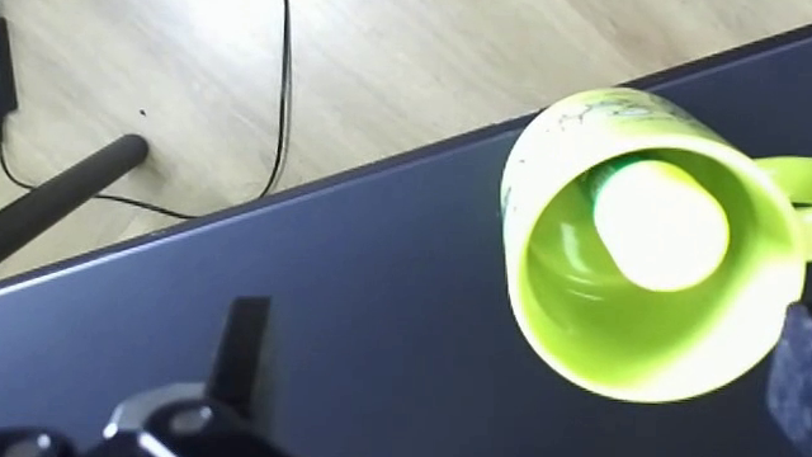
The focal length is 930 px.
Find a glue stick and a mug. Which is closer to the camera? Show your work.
Glue stick: pixel (662, 229), depth ≈ 24.8 cm
Mug: pixel (618, 339), depth ≈ 31.2 cm
Compare the depths: 24.8 < 31.2
Answer: glue stick
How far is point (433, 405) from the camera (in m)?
0.41
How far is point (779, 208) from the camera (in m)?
0.27
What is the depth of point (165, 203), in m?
1.21
